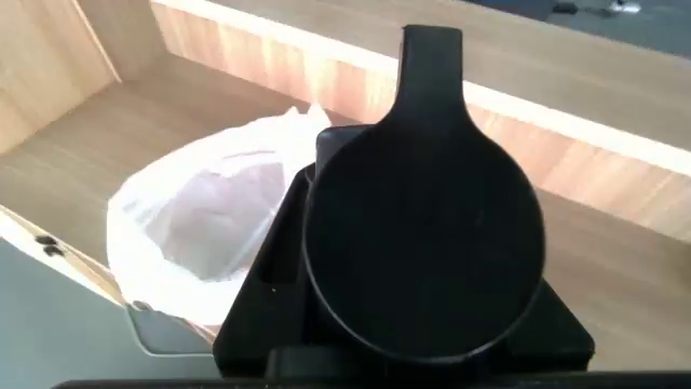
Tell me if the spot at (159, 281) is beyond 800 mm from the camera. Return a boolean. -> False
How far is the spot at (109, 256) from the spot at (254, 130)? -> Roughly 267 mm.
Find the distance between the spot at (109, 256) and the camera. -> 473 mm or so.
